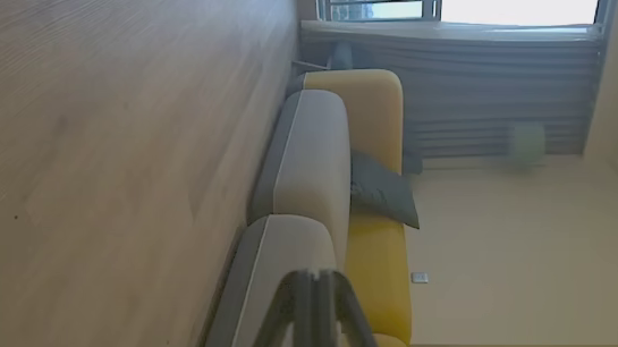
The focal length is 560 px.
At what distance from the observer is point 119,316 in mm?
1086

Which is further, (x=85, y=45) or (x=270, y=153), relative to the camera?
(x=270, y=153)

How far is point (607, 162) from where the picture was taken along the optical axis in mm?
4262

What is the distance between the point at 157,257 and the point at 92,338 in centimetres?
32.3

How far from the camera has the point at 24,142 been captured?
82.3cm

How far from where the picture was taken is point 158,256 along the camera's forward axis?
1.30 metres

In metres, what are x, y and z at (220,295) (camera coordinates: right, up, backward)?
(-0.290, -0.397, -1.780)

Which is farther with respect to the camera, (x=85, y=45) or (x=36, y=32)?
(x=85, y=45)

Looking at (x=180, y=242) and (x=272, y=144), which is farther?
(x=272, y=144)

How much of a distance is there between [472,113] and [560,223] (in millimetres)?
1073

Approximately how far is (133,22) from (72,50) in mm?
280

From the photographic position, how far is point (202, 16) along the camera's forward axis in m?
1.72

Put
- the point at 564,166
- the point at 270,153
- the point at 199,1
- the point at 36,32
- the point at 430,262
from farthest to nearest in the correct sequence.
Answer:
the point at 564,166 → the point at 430,262 → the point at 270,153 → the point at 199,1 → the point at 36,32

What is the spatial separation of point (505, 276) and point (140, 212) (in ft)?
8.02

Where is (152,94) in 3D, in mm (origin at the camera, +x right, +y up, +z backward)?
(-364, 181, -1312)

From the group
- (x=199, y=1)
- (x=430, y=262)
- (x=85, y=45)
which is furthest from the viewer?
(x=430, y=262)

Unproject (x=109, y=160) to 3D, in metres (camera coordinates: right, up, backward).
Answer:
(-0.387, 0.024, -1.087)

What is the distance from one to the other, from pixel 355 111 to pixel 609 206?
1.94 meters

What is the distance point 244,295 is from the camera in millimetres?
1636

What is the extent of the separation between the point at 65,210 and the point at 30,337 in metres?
0.21

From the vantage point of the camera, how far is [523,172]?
408.0 centimetres

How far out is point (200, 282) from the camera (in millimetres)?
1578

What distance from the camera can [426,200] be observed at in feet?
12.41
